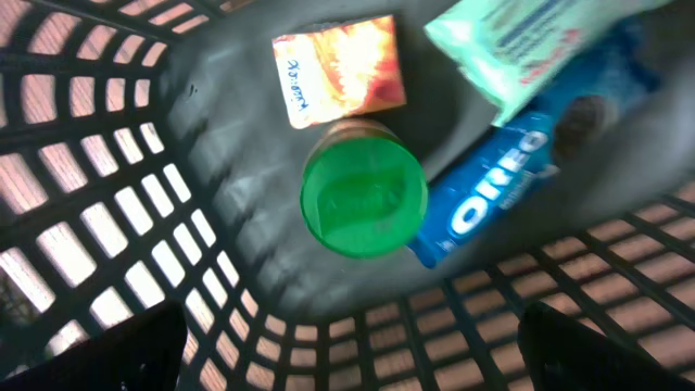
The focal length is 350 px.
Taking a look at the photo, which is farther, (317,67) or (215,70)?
(215,70)

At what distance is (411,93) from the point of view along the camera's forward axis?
0.242m

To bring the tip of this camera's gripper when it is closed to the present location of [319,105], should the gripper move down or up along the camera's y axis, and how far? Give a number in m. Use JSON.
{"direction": "up", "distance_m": 0.088}

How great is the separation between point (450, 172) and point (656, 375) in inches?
8.13

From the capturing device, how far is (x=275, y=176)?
259 mm

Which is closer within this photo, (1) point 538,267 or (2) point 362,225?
(2) point 362,225

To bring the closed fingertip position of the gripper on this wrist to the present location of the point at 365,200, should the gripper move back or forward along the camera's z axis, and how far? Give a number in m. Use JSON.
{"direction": "forward", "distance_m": 0.085}

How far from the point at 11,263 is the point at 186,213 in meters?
0.106

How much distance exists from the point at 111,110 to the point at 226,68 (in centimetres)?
7.5

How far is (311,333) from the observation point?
277mm

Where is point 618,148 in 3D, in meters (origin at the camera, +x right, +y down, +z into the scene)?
(0.201, -0.036, 0.262)

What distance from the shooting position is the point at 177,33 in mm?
201

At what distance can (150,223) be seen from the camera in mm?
196

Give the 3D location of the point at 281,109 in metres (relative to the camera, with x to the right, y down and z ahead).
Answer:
(-0.048, -0.060, 0.244)

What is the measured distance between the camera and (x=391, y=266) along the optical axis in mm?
287

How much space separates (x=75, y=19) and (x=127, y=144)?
2.96 inches

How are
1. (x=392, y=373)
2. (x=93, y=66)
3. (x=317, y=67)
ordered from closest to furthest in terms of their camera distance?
(x=93, y=66) → (x=317, y=67) → (x=392, y=373)

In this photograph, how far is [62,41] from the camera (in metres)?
0.142

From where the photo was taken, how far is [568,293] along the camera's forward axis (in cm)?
23.0

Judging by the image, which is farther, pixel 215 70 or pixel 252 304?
pixel 252 304

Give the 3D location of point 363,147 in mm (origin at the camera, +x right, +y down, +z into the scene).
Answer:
(6, -24, 173)

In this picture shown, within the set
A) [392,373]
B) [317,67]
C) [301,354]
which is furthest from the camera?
[301,354]

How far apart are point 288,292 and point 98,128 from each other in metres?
0.177

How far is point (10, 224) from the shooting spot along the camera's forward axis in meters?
0.128

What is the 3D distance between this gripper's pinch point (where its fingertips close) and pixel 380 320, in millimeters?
185

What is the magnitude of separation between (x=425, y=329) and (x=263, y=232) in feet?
0.456

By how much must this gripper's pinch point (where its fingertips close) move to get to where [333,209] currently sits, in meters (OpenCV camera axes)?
(-0.008, -0.027, 0.085)
